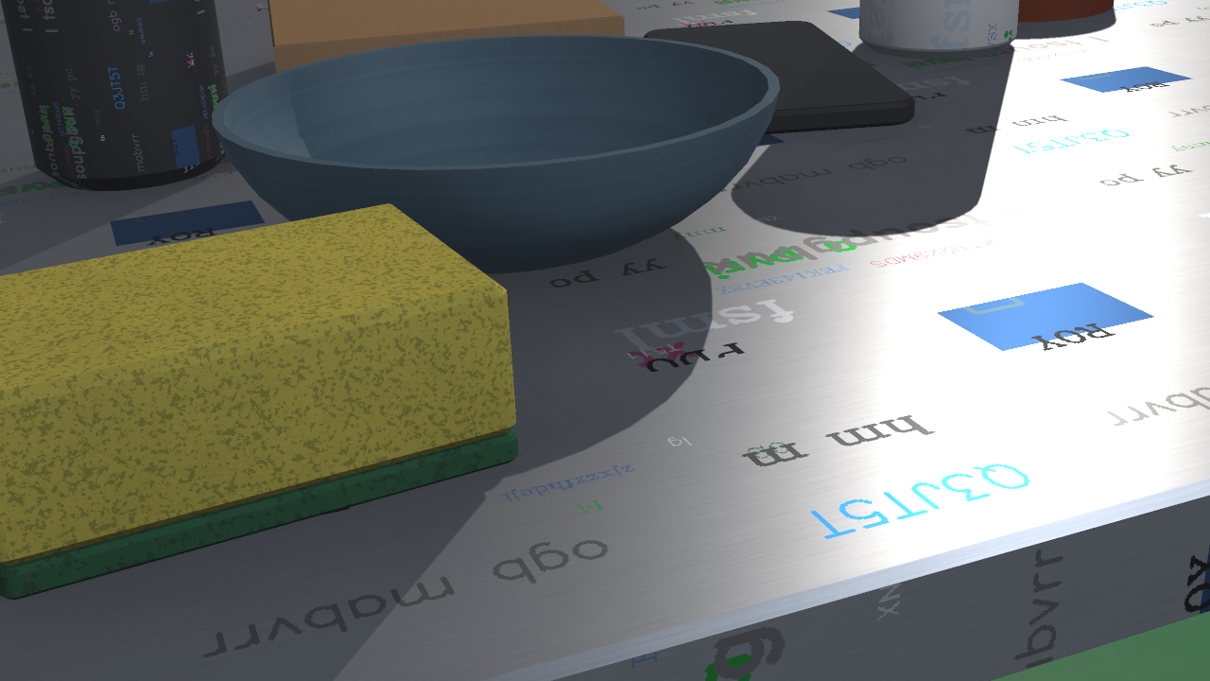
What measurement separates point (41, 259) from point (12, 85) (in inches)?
9.90

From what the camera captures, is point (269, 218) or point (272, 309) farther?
point (269, 218)

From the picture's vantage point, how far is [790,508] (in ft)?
0.82

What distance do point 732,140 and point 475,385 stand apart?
4.46 inches

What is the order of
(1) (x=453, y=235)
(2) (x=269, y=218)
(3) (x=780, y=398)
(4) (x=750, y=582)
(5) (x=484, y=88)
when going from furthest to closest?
(5) (x=484, y=88) → (2) (x=269, y=218) → (1) (x=453, y=235) → (3) (x=780, y=398) → (4) (x=750, y=582)

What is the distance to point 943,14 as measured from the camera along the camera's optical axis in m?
0.57

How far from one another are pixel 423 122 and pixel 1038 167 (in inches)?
7.55

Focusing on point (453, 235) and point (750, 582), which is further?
point (453, 235)

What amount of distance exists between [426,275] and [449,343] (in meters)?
0.02

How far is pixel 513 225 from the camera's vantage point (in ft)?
1.06

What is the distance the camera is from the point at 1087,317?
324 millimetres

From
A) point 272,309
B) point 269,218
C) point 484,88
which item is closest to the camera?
point 272,309

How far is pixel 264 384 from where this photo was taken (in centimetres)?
24.0

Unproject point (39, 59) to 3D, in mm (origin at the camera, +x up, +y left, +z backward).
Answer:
(87, 175, -432)

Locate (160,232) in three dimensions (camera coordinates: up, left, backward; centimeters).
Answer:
(3.2, 13.0, -41.0)

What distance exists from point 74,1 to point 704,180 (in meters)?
0.21

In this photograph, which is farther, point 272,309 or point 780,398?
point 780,398

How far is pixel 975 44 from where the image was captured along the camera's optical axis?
573 mm

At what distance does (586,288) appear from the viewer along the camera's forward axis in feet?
1.16

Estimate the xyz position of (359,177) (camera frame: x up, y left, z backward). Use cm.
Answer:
(3.7, 5.6, -31.8)

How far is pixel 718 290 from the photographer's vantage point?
0.35 m

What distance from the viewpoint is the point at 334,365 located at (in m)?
0.24

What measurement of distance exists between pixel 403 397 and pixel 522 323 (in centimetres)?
8.4
